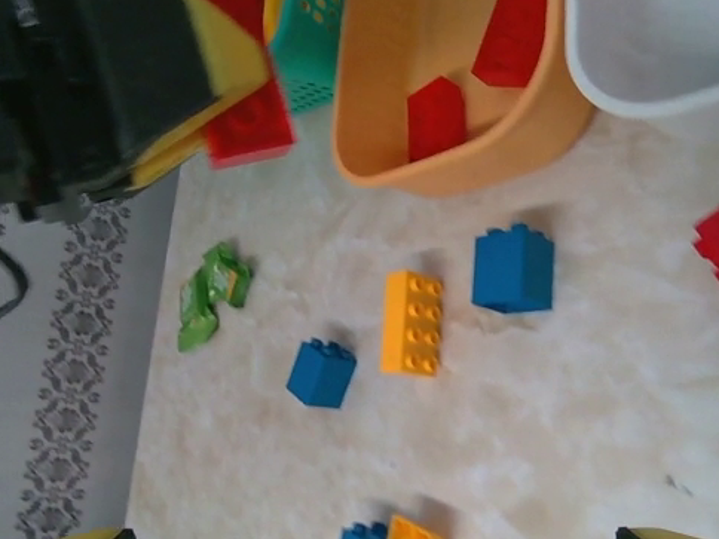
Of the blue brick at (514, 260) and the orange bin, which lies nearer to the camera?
The blue brick
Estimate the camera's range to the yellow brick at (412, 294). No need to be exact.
About 14 inches
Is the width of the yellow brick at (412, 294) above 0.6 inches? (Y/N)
Y
